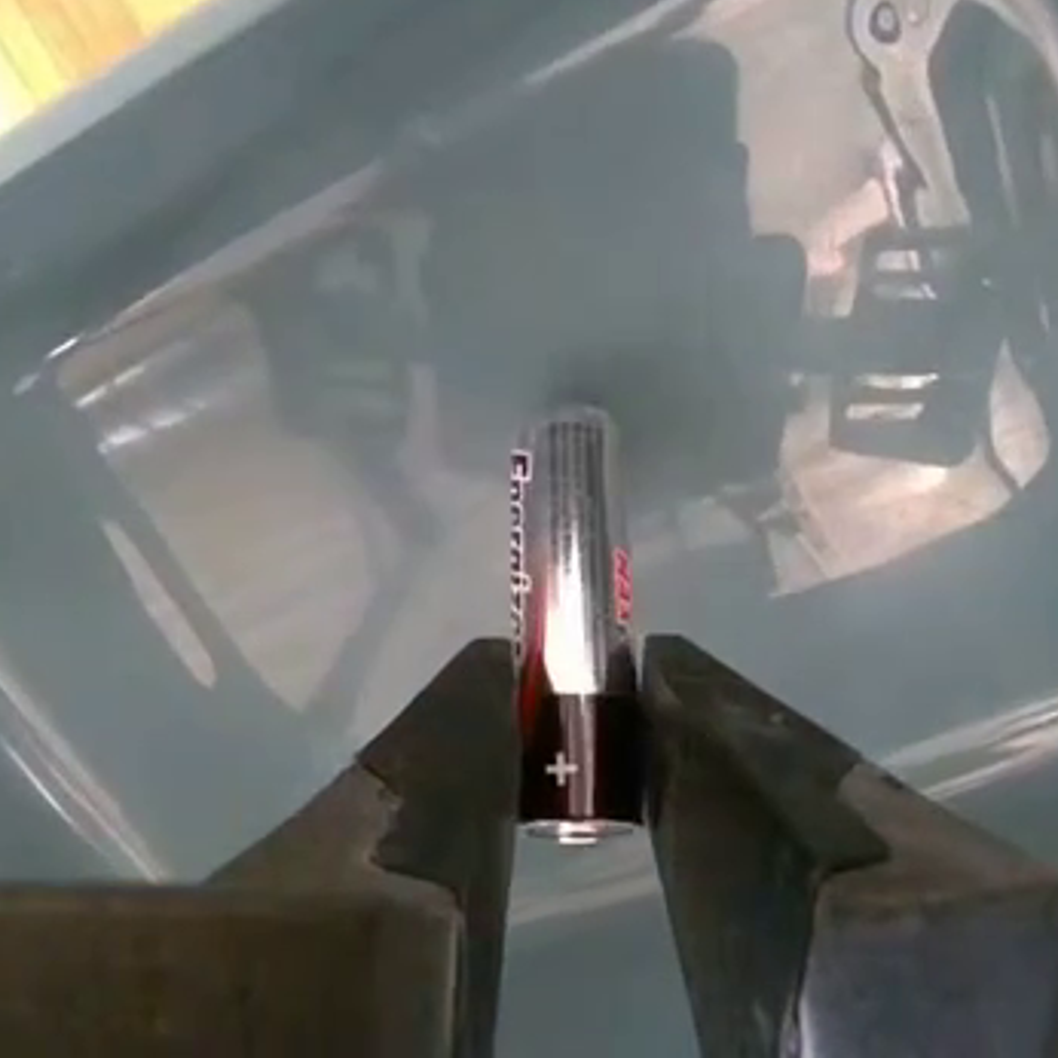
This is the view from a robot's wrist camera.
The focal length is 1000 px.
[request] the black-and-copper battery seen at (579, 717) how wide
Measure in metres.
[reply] 0.011 metres
